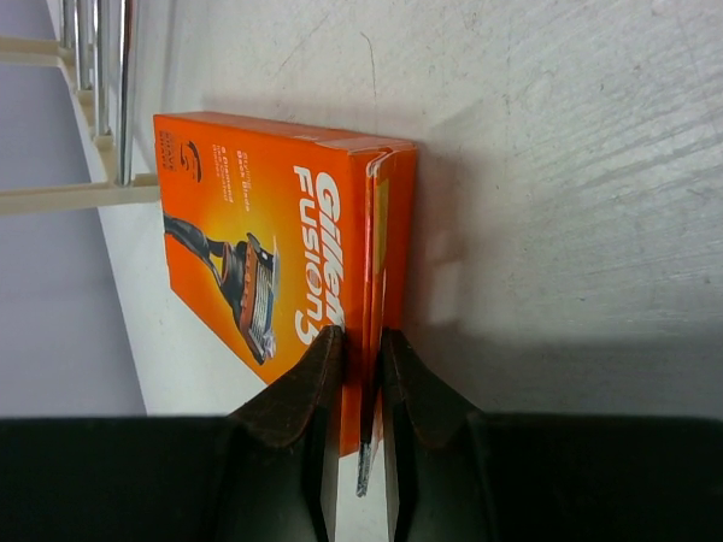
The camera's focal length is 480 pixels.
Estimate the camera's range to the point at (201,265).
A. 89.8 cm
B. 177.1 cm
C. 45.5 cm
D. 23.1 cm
D
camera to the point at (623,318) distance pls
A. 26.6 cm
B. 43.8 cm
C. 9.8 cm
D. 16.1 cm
C
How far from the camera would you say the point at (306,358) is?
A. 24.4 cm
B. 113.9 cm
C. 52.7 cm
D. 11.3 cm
D
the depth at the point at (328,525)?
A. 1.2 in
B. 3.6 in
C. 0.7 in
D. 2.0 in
B
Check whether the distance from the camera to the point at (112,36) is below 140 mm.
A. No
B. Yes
A
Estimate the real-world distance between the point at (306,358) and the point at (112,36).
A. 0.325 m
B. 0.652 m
A
